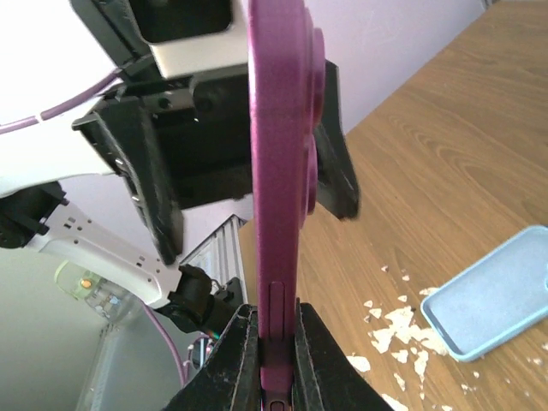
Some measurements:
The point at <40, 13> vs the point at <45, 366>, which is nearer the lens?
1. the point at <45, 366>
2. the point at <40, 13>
2
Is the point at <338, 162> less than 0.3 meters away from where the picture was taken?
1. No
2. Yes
2
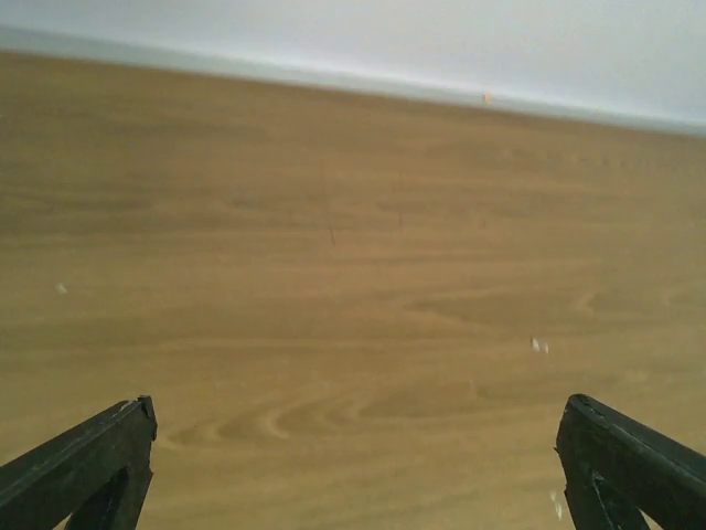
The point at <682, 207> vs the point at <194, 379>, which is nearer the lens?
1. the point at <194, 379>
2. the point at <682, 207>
1
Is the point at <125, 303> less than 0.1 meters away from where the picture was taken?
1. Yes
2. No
2
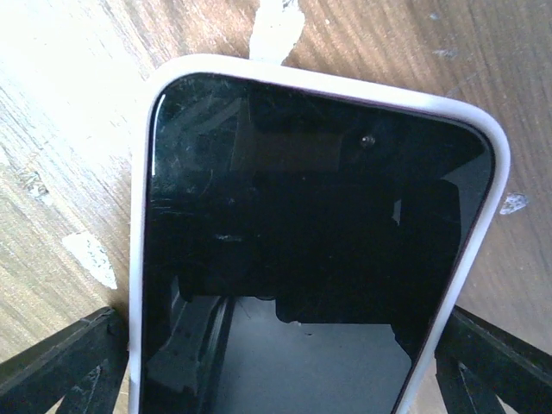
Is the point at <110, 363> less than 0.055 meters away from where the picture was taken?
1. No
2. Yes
1
